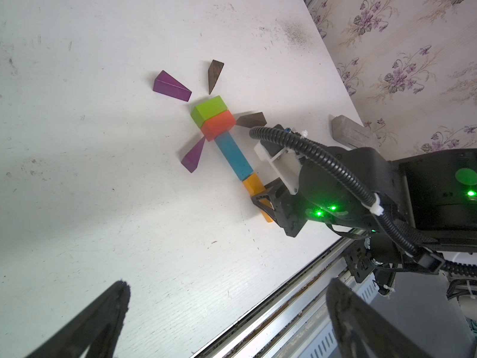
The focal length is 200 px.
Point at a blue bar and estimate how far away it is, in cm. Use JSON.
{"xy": [224, 140], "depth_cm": 38.0}
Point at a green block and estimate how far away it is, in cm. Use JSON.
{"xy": [212, 107], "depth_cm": 37.1}
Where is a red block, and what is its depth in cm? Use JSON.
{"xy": [220, 123], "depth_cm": 36.9}
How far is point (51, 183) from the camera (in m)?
0.260
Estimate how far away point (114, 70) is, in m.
0.338
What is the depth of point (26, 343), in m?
0.214
